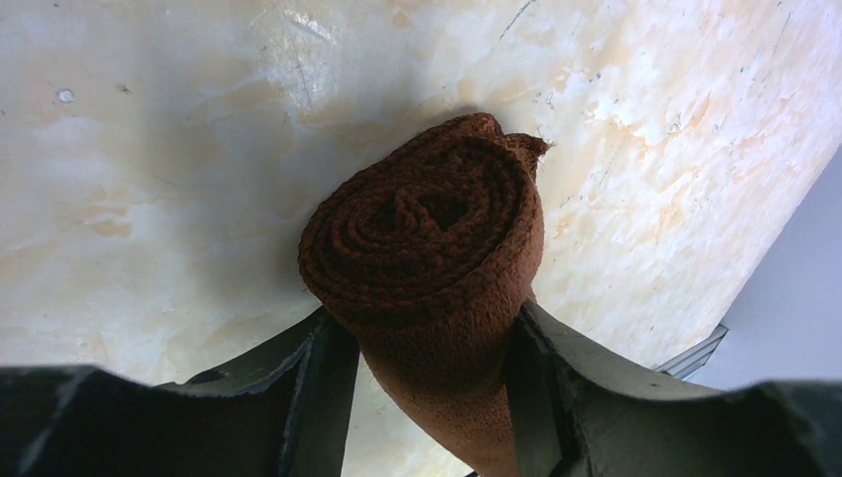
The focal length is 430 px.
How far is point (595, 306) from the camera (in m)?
0.294
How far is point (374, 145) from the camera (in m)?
0.127
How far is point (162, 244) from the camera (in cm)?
10.5
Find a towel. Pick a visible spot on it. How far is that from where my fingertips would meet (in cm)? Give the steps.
Where the fingertips would meet: at (428, 294), depth ≈ 14.9 cm
Towel: at (422, 245), depth ≈ 10.6 cm
Forward = object depth − fingertip depth = 10.6 − 14.9 = -4.3 cm
Right of the fingertips ≈ -0.1 cm
Down from the fingertips ≈ -1.7 cm
Straight-line distance = √(forward² + right² + down²) = √((-4.3)² + (-0.1)² + (-1.7)²) = 4.6 cm
